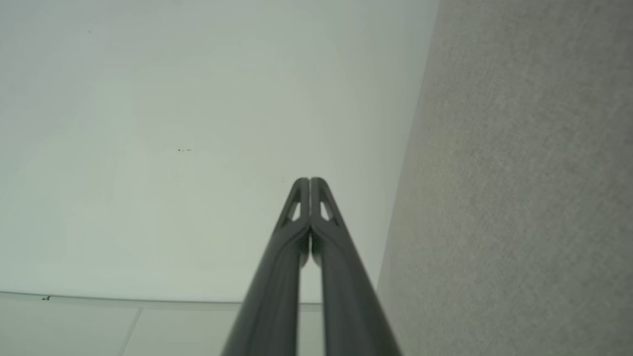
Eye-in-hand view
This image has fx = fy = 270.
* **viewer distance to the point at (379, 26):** 513 millimeters.
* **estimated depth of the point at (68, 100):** 595 millimeters.
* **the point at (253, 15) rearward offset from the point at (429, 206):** 182 millimeters.
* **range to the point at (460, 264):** 256 millimeters.
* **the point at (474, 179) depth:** 233 millimeters.
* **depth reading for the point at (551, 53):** 154 millimeters.
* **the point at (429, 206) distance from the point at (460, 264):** 84 millimeters.
